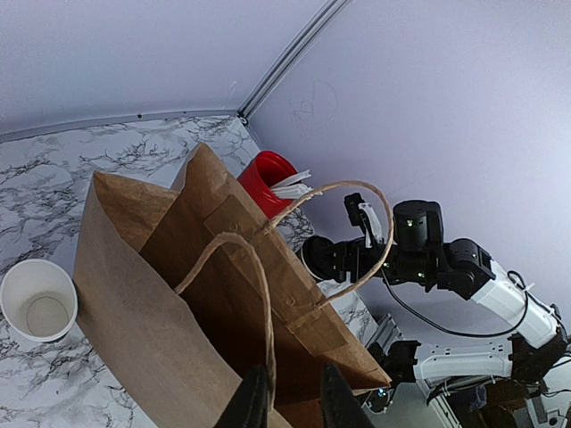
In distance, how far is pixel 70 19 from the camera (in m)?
0.306

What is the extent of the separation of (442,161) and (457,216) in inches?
5.03

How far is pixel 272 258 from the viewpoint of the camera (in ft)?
0.767

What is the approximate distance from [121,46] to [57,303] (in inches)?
17.43

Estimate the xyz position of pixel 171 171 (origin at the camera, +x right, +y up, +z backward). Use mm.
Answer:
(-245, 99, -581)

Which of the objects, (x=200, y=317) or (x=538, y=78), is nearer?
(x=200, y=317)

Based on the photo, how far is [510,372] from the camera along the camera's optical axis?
38.7cm

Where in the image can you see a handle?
[259, 267]

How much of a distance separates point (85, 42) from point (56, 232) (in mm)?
318

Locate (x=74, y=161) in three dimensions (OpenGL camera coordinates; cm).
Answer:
(-39.5, 10.6, -44.5)

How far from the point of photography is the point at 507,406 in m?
1.954

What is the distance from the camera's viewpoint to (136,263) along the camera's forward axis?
16.1 centimetres

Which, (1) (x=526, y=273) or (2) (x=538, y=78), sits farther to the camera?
(1) (x=526, y=273)

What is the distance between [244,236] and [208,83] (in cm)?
58.7

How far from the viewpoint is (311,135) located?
782 mm

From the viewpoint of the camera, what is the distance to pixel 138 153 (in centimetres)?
54.8

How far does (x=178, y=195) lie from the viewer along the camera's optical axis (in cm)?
23.5
